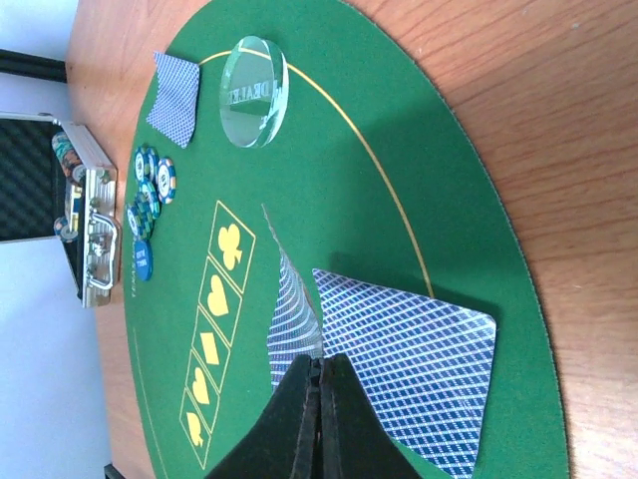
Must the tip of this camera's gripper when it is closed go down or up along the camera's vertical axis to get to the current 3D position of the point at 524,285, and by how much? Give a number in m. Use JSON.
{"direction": "up", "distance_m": 0.018}

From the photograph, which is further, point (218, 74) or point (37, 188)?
point (37, 188)

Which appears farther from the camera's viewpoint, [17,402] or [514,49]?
[17,402]

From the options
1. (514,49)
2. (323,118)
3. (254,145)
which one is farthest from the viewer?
(254,145)

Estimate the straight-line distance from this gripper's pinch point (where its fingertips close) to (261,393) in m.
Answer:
0.17

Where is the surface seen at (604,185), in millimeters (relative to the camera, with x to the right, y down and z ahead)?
(78, -14, 105)

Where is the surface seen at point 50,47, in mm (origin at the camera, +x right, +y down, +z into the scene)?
(-474, -335, 681)

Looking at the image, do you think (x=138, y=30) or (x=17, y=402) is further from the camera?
(x=17, y=402)

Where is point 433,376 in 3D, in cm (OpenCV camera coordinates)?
(4.2, 5.1, 14.4)

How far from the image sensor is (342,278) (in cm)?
17.8

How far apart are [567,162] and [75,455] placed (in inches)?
31.93

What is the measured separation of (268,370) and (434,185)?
0.15m

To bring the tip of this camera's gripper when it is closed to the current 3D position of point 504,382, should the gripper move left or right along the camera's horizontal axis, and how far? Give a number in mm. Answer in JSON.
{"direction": "right", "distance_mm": 60}

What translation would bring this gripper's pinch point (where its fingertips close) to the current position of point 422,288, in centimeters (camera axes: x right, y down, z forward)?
(3.8, -1.3, 5.4)

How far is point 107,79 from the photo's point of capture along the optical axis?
48.7 centimetres

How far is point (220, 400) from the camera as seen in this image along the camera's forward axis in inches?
11.48

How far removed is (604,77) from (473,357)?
0.09 m

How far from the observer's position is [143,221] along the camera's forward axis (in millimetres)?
369

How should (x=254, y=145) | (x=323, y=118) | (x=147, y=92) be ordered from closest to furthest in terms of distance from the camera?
(x=323, y=118)
(x=254, y=145)
(x=147, y=92)

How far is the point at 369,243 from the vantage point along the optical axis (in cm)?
16.9

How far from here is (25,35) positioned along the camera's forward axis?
2.115 ft

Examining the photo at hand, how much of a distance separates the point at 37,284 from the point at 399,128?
28.63 inches

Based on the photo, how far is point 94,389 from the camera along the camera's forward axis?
0.68 meters

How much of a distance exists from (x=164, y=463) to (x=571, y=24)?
18.81 inches

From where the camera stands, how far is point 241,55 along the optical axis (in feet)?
0.73

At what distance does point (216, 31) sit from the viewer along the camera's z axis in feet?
0.85

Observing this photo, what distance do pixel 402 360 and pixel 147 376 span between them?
37.2 centimetres
